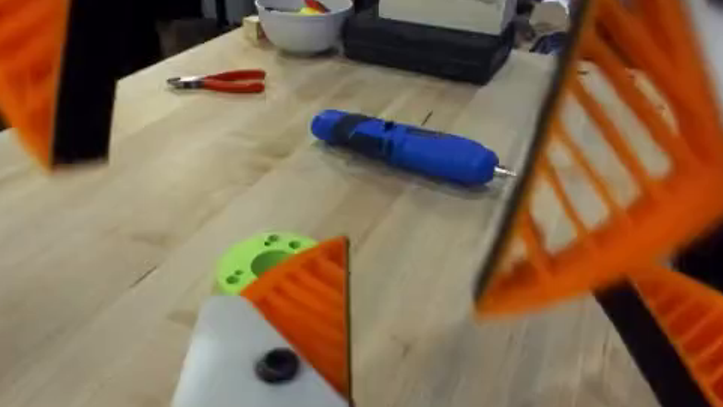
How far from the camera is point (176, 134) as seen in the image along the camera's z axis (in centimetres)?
63.2

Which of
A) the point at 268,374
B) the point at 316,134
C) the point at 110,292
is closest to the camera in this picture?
the point at 268,374

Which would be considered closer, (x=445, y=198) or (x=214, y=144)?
(x=445, y=198)

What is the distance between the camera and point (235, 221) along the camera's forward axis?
0.492 meters

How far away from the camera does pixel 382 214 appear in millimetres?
513

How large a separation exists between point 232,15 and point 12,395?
9.207ft

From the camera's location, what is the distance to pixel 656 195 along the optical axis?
0.125 metres

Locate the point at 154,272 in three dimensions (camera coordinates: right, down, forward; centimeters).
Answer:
(-16.5, 5.5, 42.7)

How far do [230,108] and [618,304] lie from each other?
0.593 metres

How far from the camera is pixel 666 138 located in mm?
125

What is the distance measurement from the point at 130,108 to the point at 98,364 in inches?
16.66

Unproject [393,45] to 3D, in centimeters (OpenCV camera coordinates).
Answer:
(4.6, -23.3, 82.9)

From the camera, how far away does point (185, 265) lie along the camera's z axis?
0.436m

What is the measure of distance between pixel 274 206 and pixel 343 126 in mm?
133

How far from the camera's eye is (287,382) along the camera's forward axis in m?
0.107

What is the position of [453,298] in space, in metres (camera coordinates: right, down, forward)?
(0.070, 0.073, 0.419)

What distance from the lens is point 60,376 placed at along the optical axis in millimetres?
338

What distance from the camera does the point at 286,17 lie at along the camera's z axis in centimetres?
81.4

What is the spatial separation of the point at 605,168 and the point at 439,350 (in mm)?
342

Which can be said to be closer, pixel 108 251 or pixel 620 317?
pixel 620 317

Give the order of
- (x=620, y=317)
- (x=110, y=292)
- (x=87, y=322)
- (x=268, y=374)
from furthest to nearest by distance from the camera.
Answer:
1. (x=110, y=292)
2. (x=87, y=322)
3. (x=620, y=317)
4. (x=268, y=374)

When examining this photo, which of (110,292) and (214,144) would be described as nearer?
(110,292)

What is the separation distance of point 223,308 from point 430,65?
2.428ft
